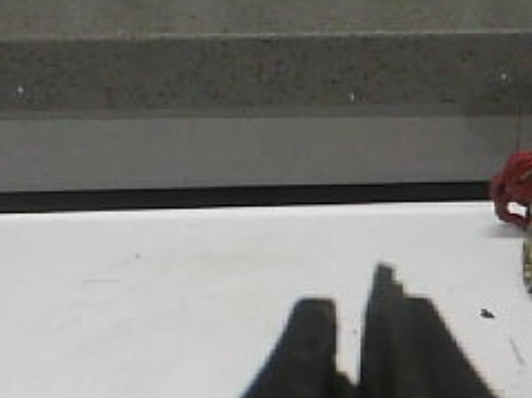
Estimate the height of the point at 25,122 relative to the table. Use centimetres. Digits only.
4.7

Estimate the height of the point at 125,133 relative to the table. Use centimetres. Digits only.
3.9

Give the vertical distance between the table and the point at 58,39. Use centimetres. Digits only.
9.2

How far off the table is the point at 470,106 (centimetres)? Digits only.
5.2

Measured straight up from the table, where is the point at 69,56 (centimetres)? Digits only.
8.3

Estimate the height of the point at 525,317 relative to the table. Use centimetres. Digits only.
0.0

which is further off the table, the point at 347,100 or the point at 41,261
point at 347,100

